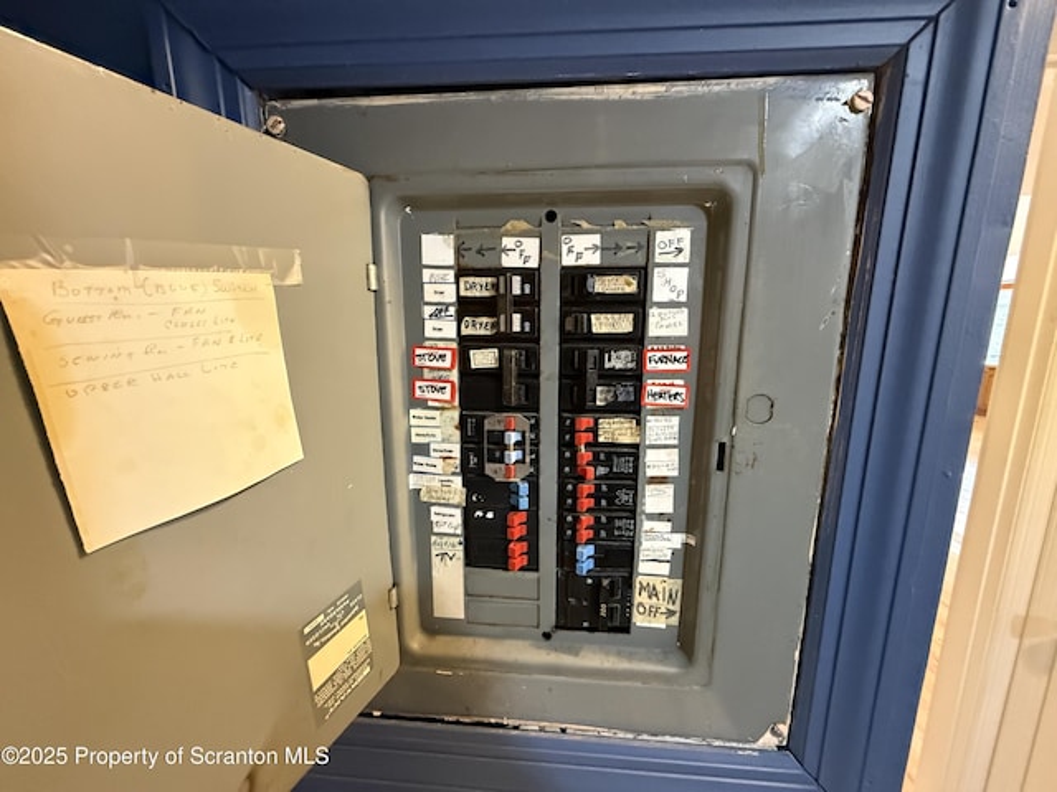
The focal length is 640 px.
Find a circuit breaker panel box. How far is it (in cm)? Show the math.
Position in the image: (606, 388)
Edge pixels: (601, 725), (611, 86)
Size in pixels = sqrt((611 - 601)^2 + (725 - 86)^2) = 639 px
True size ≈ 46.8 cm
Depth = focal length * true size / size in pixels = 640 * 46.8 / 639 = 46.9 cm
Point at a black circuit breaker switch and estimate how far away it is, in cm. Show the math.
Position in the image: (507, 447)
Edge pixels: (504, 414), (507, 480)
Size in pixels = sqrt((507 - 504)^2 + (480 - 414)^2) = 66 px
True size ≈ 5.0 cm
Depth = focal length * true size / size in pixels = 640 * 5.0 / 66 = 48.5 cm
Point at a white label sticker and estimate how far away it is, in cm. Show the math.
Position in the image: (448, 576)
Edge pixels: (445, 537), (450, 617)
Size in pixels = sqrt((450 - 445)^2 + (617 - 537)^2) = 80 px
True size ≈ 6.6 cm
Depth = focal length * true size / size in pixels = 640 * 6.6 / 80 = 52.8 cm
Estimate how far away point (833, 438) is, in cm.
45.5
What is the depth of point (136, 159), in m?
0.288
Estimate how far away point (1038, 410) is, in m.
0.587
